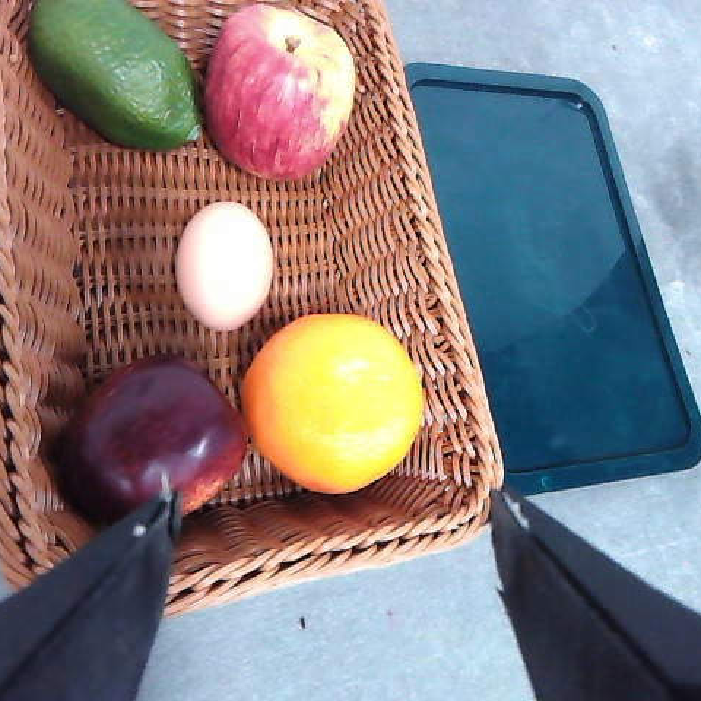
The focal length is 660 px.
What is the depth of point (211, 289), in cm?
28.8
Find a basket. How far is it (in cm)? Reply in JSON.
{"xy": [81, 215], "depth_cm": 31.2}
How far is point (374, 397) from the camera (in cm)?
26.6
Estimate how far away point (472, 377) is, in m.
0.297
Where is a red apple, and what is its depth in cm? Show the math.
Location: (282, 69)
Edges: (207, 69), (348, 116)
Span in pixels = sqrt((348 - 207)^2 + (116 - 69)^2) = 149 px
Actual span: about 6.8 cm
Distance = focal length * actual span / span in pixels = 660 * 6.8 / 149 = 30.1 cm
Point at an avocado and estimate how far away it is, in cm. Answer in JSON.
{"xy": [113, 69], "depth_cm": 28.7}
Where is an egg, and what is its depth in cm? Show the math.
Location: (224, 266)
Edges: (224, 202), (224, 330)
Span in pixels = 330 - 202 = 128 px
Actual span: about 5.9 cm
Distance = focal length * actual span / span in pixels = 660 * 5.9 / 128 = 30.4 cm
